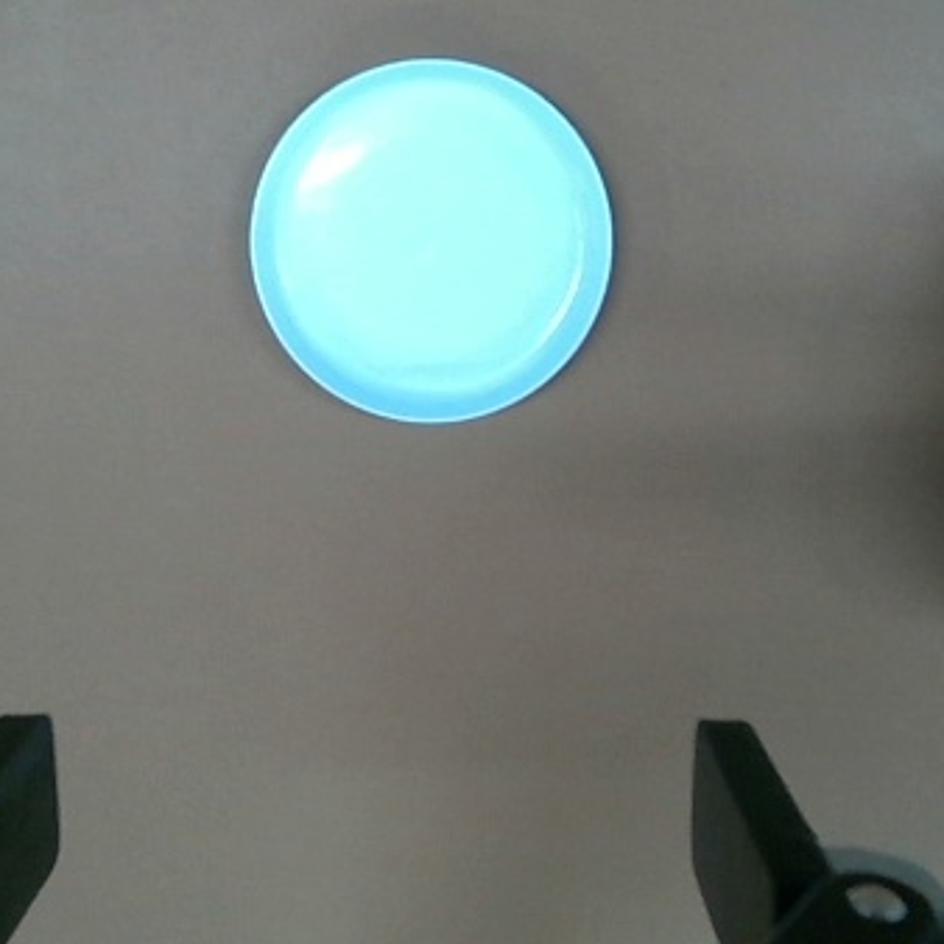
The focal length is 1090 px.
Which way and how far, on each of its three axes, should the hand travel to reach the blue plate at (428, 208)? -> 0.3 cm to the right, 11.2 cm up, 41.5 cm forward
